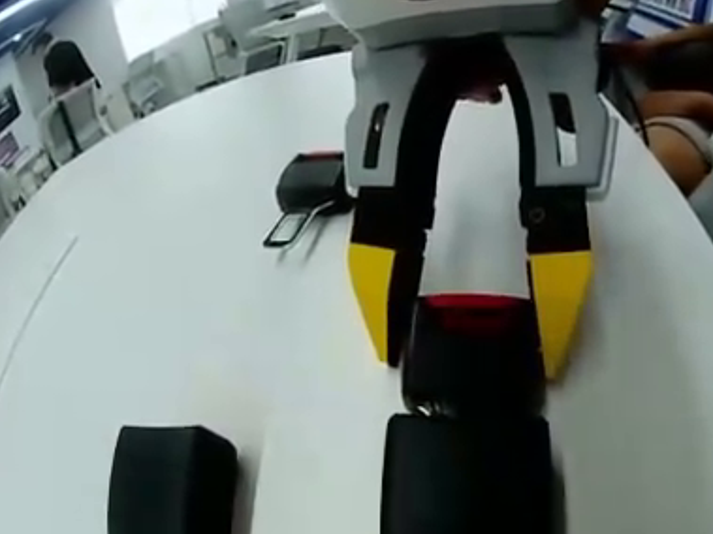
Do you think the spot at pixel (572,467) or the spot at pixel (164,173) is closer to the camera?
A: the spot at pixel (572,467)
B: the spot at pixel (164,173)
A
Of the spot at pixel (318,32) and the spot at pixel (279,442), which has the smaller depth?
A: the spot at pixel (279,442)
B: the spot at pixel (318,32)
A
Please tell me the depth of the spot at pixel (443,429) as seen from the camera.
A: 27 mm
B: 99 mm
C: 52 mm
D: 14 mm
B
